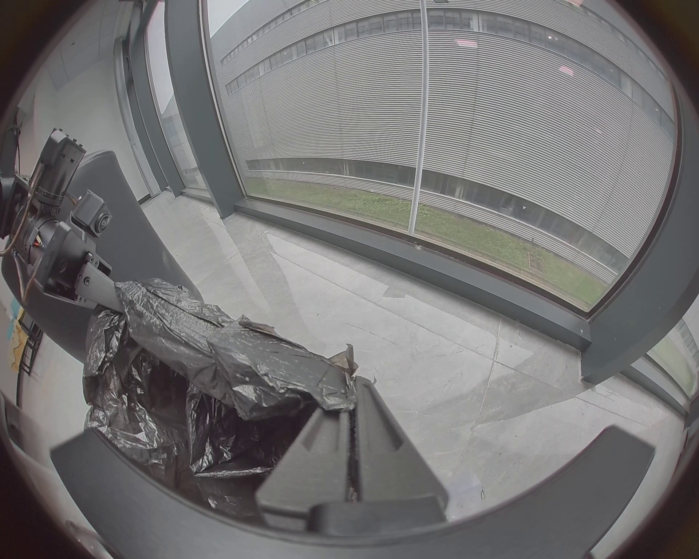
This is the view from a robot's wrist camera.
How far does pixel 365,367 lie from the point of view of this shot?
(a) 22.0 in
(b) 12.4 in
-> b
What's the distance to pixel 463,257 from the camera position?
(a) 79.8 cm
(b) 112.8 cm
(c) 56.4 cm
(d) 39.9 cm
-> d
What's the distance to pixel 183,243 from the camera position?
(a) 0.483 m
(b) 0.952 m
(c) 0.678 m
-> c
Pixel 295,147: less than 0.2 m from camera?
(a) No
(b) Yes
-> a
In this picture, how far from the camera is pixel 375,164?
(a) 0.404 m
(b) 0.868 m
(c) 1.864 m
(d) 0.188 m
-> a
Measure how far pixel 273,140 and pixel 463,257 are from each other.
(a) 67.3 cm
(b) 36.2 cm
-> a
